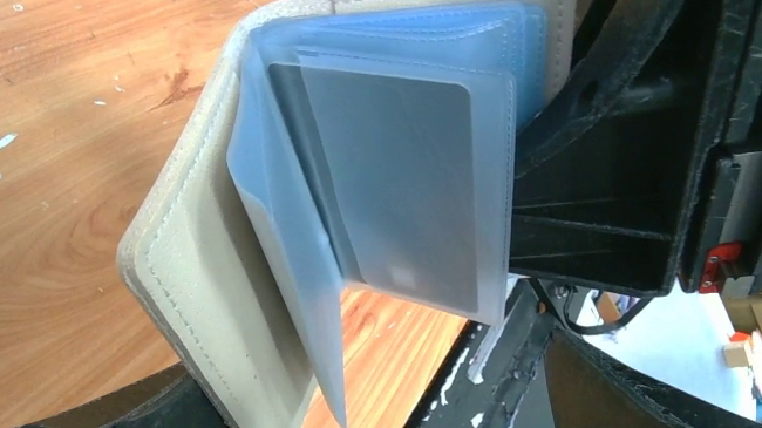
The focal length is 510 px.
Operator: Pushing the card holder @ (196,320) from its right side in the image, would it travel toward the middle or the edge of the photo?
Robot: The edge.
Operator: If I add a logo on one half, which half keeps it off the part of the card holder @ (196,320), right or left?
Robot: Right.
